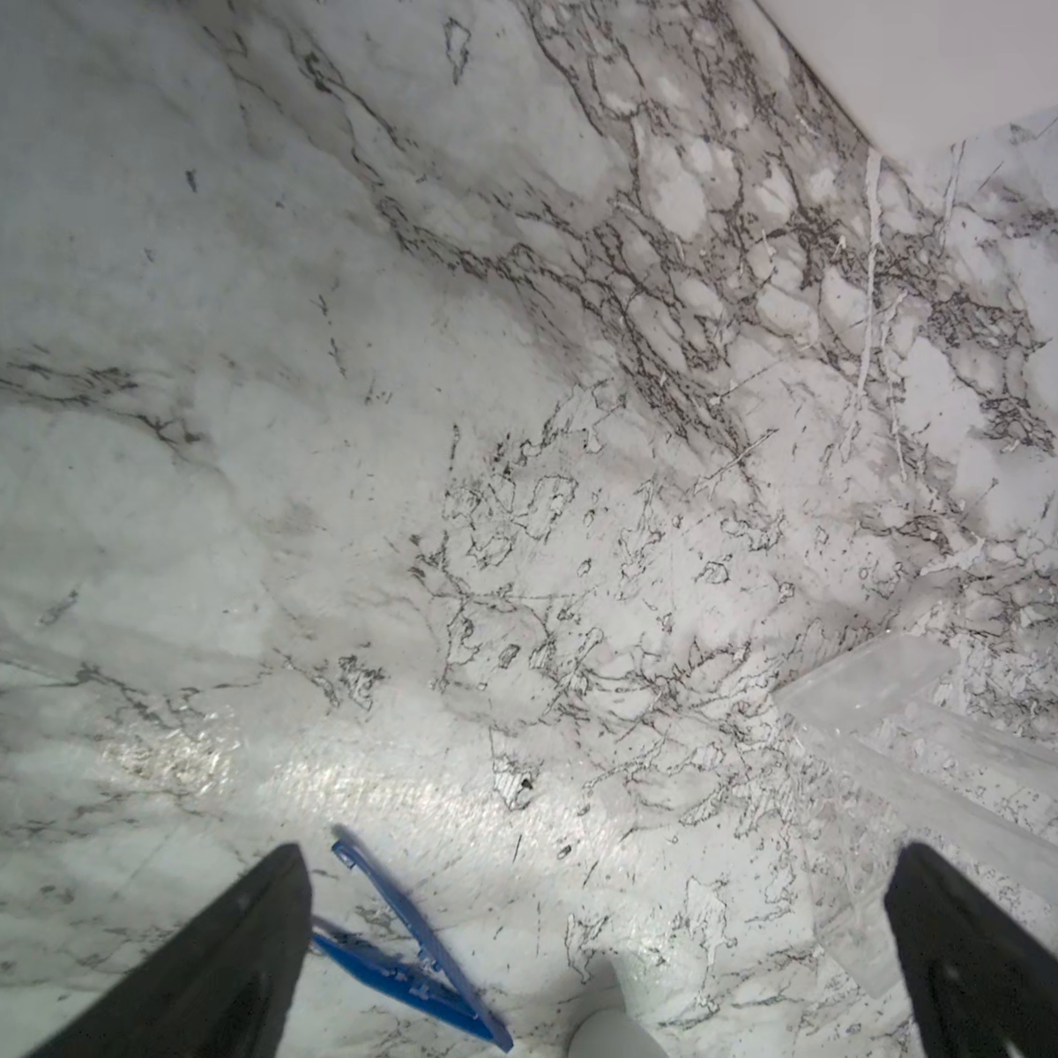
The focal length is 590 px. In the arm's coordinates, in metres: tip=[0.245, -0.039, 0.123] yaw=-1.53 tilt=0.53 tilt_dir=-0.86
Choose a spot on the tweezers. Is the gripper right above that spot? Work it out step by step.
Tweezers: at (435, 1001)
Where the gripper would land: (443, 654)
Error right in the image ≈ -0.009 m
Error up in the image ≈ -0.118 m
Image right, in the arm's axes = (cos(yaw), sin(yaw)) = (cos(-1.53), sin(-1.53)) = (0.041, -0.999)
Image up, in the arm's axes = (-sin(yaw), cos(yaw)) = (0.999, 0.041)
Move = error right * image right + error up * image up = -0.009 * (0.041, -0.999) + (-0.118) * (0.999, 0.041) = (-0.118, 0.004) m
New position = tip + move = (0.245, -0.039) + (-0.118, 0.004) = (0.127, -0.035) m
Length of the move = sqrt((-0.118)^2 + 0.004^2) = 0.118 m
Lined up (within 0.02 m)? 0.118 >= 0.02, so no
